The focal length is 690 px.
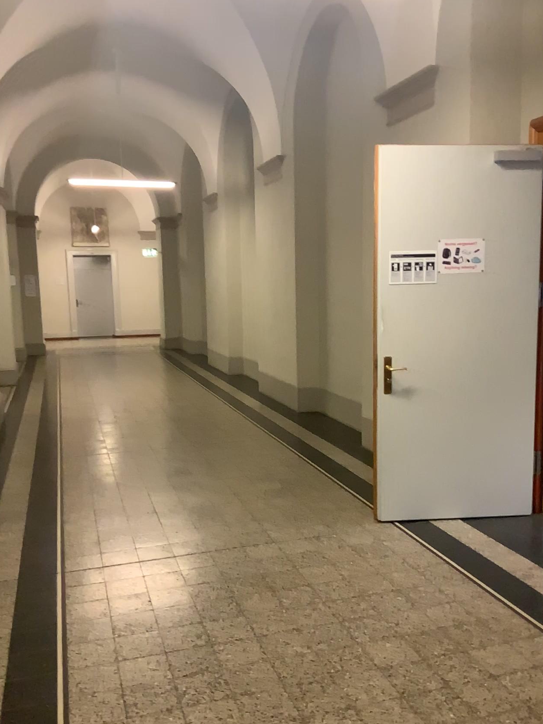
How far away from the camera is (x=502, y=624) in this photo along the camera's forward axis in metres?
3.06

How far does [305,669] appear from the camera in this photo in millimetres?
2753

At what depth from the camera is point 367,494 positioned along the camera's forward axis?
4.88 metres

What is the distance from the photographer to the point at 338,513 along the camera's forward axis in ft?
15.0

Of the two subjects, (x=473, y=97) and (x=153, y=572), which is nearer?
(x=153, y=572)

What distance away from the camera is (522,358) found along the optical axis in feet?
14.4

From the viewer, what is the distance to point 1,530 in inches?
169

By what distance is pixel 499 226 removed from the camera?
4.27 m

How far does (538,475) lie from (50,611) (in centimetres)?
310

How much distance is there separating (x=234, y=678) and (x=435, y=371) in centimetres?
235

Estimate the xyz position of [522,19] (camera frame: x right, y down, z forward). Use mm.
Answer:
(1592, -2173, 4367)

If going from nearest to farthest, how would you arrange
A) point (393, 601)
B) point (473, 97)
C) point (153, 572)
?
point (393, 601) < point (153, 572) < point (473, 97)

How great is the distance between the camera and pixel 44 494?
4.97m

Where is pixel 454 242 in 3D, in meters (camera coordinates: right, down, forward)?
(1.13, -0.74, 4.24)

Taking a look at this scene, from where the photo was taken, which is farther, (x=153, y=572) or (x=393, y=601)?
(x=153, y=572)

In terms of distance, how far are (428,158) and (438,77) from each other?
1.04 meters

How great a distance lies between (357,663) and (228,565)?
3.76 ft

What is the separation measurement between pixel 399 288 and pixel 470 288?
1.48 ft

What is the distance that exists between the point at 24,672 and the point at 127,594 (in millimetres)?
725

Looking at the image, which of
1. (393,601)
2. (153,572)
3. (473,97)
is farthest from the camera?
(473,97)

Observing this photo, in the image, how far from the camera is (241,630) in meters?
3.07

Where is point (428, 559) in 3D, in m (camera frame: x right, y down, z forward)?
(0.87, 1.09, 3.79)
